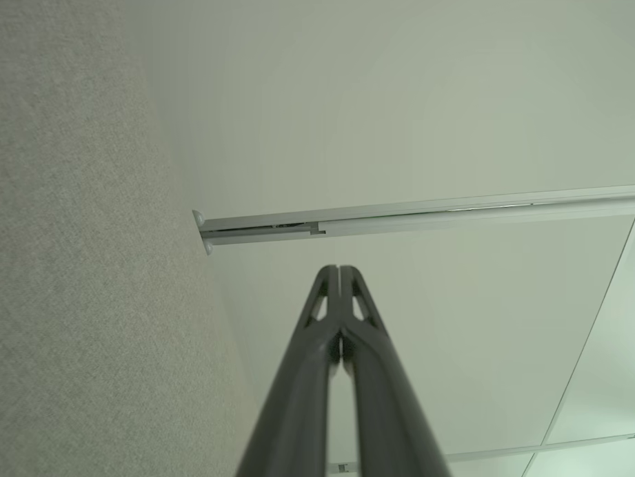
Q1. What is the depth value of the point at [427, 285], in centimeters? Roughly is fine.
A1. 84 cm.

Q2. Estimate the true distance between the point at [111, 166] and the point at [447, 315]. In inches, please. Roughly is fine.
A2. 33 in.

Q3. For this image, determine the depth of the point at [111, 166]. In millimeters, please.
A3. 253 mm.

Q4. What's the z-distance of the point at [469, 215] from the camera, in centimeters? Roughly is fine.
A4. 74 cm.

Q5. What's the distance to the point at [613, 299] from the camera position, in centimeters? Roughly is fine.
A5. 84 cm.

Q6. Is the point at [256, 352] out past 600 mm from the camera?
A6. Yes.

